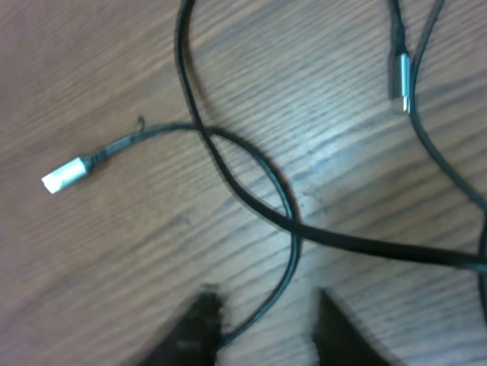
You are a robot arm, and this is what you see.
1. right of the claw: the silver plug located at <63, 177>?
No
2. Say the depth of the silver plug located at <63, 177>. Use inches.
Approx. 8.7 inches
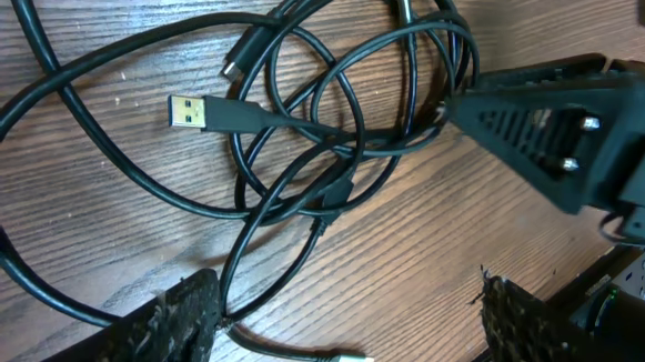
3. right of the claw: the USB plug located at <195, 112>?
No
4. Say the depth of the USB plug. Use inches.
Approx. 5.6 inches
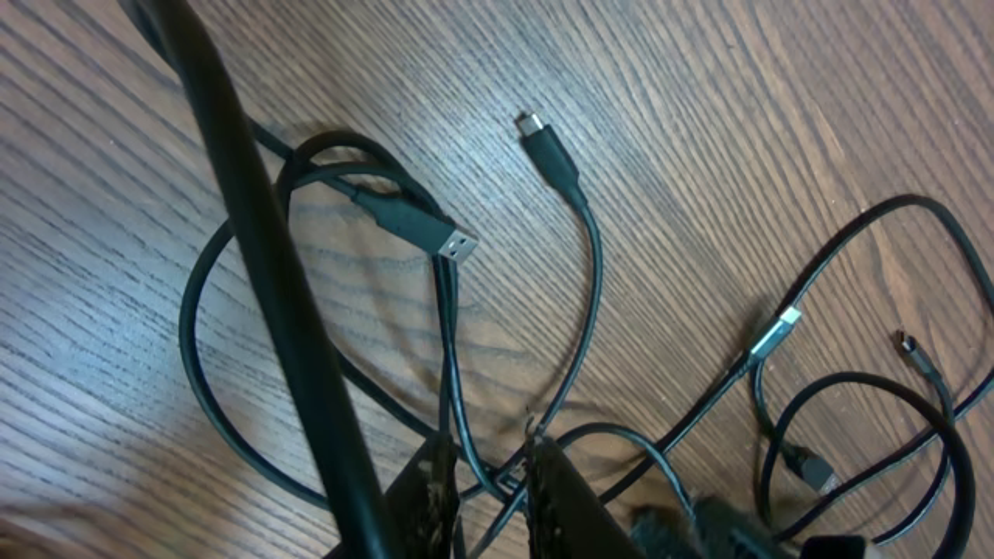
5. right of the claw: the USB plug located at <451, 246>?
No
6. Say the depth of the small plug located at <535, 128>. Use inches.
Approx. 7.5 inches
